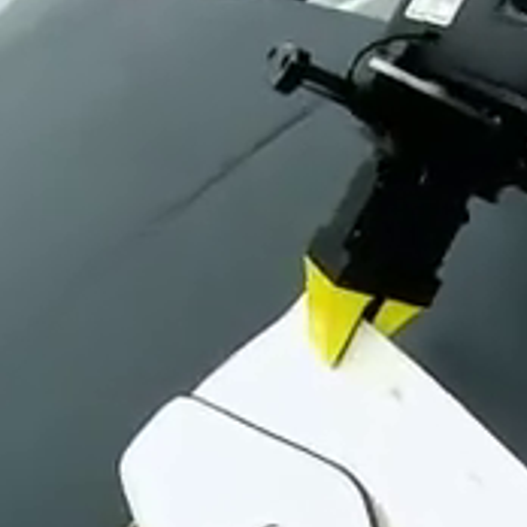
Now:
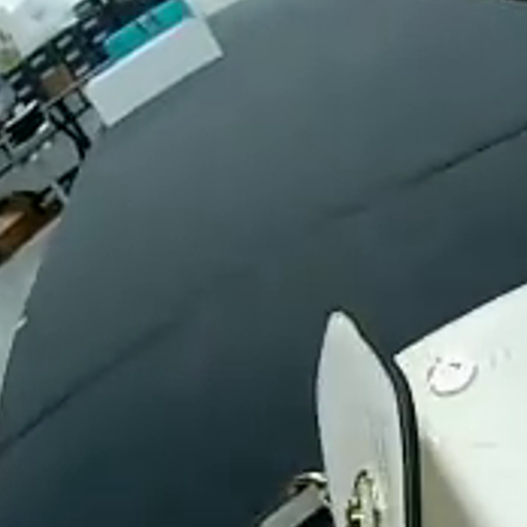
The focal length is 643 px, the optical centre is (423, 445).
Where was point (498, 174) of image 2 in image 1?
[230, 212]
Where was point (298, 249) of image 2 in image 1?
[69, 319]
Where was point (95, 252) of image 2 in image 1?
out of view
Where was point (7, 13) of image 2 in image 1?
out of view
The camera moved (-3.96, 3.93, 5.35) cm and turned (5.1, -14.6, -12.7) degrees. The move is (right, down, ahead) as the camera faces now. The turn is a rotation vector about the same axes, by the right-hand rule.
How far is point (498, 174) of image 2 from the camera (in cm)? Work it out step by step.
Same point in image 1: (230, 212)
Lens distortion: too large to triangulate
Depth by eye ≈ 39.7 cm
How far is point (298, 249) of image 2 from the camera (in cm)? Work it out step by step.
Same point in image 1: (69, 319)
Lens distortion: too large to triangulate
Depth by eye ≈ 43.0 cm
